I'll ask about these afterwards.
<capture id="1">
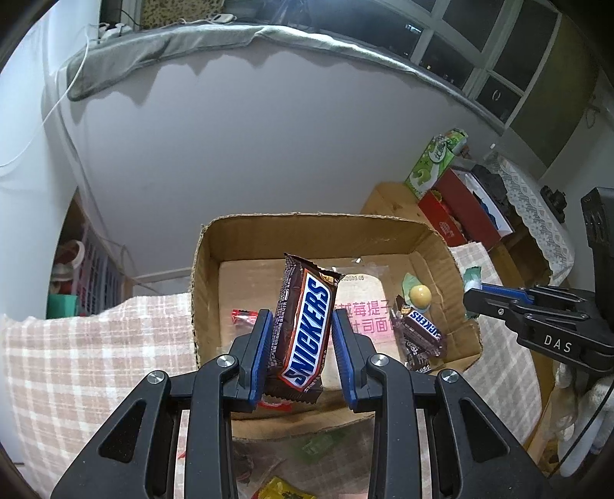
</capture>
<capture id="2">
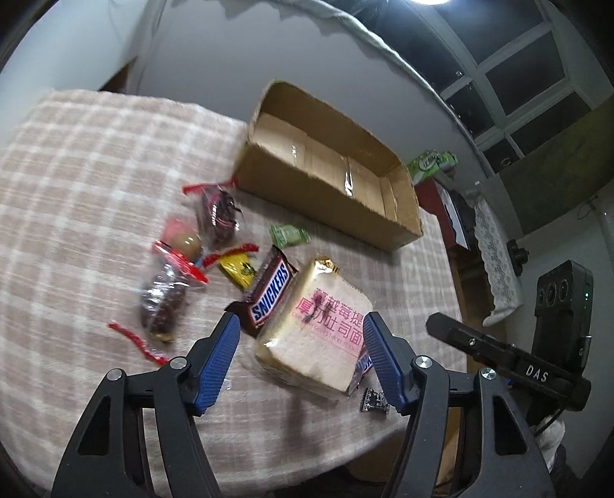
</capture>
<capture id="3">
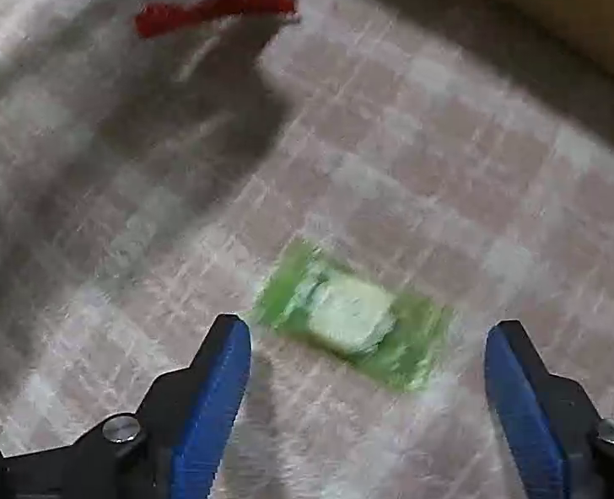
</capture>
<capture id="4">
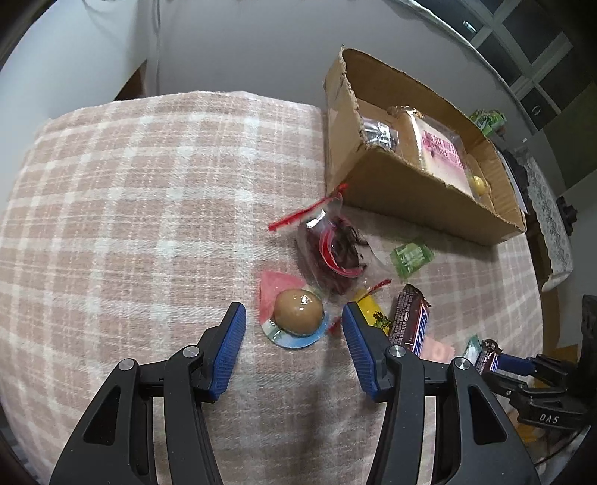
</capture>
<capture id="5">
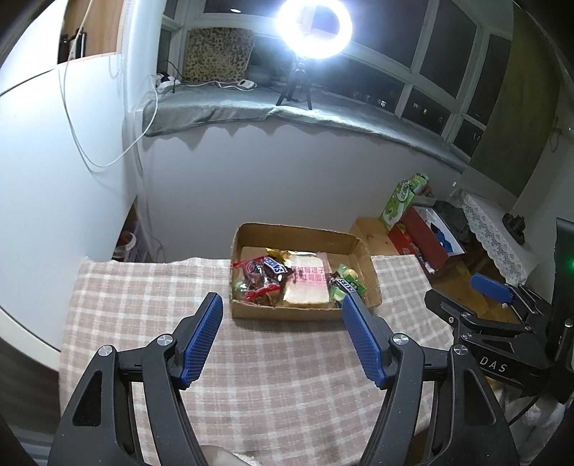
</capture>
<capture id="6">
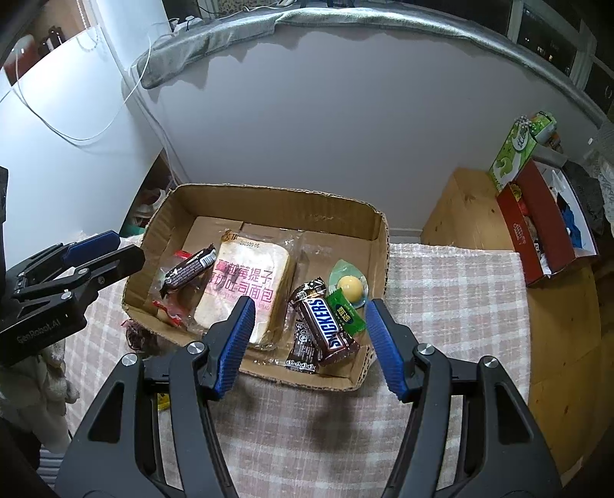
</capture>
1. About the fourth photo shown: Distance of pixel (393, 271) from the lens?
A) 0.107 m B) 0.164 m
B
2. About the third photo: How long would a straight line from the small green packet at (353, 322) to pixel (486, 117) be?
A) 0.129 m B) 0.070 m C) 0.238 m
B
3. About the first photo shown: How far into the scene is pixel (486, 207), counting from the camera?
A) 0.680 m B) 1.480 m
A
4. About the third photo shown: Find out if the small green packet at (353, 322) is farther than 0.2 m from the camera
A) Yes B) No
B
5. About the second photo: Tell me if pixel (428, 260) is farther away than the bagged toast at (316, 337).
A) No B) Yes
B
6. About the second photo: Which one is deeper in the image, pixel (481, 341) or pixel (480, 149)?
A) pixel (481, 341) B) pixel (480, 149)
B
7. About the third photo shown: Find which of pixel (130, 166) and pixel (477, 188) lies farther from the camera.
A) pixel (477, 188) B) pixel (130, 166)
B
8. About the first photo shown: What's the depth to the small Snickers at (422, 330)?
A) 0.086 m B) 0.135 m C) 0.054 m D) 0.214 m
D
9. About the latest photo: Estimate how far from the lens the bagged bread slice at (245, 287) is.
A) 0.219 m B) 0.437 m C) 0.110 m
A
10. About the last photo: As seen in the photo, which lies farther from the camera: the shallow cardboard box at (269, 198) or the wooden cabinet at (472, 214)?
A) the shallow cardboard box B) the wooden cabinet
B
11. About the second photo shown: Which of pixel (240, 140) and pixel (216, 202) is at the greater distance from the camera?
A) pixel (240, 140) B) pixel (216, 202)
A
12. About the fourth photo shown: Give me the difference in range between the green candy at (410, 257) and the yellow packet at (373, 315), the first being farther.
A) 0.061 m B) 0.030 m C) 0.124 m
B
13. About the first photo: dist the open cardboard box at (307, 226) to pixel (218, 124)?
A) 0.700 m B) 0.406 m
B
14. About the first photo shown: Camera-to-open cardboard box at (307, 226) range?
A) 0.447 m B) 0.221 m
B
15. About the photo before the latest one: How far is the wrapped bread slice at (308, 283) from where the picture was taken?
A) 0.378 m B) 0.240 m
A
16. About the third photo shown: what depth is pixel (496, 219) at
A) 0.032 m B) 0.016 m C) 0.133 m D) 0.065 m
C
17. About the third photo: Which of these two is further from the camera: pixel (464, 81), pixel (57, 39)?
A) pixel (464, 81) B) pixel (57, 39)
B
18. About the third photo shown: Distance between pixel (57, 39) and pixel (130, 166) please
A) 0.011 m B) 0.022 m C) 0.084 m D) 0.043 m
C
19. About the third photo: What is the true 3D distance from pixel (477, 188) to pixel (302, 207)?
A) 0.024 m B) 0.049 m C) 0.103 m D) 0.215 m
B
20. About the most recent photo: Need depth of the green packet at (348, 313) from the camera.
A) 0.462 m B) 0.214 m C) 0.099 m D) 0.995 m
B
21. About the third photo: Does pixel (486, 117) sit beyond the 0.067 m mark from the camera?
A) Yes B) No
A
